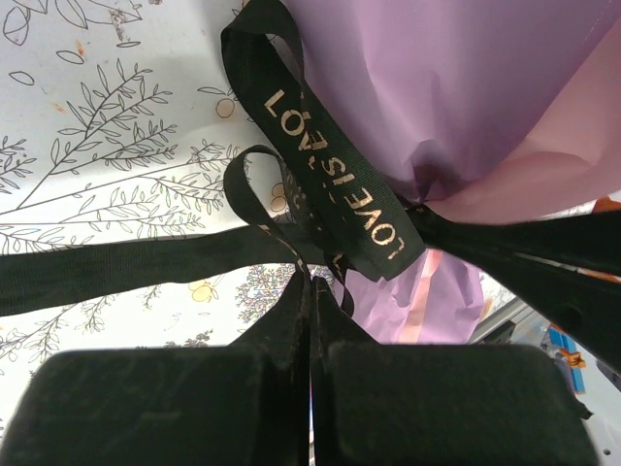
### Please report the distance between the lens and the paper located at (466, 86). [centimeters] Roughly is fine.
14

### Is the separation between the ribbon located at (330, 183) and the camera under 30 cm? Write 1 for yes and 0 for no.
1

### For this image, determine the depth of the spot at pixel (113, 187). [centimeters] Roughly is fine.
15

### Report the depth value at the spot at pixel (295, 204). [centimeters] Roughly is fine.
18

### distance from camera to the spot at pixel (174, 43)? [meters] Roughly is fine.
0.14

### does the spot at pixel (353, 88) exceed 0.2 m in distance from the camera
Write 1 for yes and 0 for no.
0

